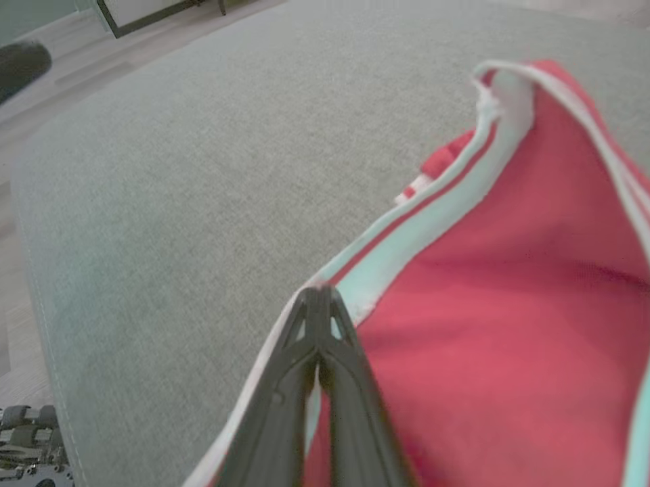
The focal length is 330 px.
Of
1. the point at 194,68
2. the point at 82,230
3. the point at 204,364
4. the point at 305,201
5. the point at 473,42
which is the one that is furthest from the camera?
the point at 194,68

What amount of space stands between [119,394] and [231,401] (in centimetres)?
6.0

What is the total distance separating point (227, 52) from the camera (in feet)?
1.239

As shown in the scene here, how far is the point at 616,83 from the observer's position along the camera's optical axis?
206mm

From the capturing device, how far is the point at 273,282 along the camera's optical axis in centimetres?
15.8

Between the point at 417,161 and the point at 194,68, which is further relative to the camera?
the point at 194,68

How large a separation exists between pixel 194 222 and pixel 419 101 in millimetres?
163

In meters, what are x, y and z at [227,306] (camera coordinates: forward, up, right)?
(0.157, -0.031, -0.047)

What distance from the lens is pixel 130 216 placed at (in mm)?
221

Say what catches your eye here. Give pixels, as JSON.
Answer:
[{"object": "garment", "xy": [523, 304]}]

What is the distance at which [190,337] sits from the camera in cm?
15.4

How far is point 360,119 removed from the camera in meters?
0.227

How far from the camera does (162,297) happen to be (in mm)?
172

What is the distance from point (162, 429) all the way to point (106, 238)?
5.40 inches

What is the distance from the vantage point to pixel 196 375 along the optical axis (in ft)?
0.463

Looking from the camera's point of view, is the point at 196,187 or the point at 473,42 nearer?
the point at 196,187

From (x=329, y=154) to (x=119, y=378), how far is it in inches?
6.52

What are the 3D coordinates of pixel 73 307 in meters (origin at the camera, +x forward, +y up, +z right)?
(0.182, -0.036, -0.144)
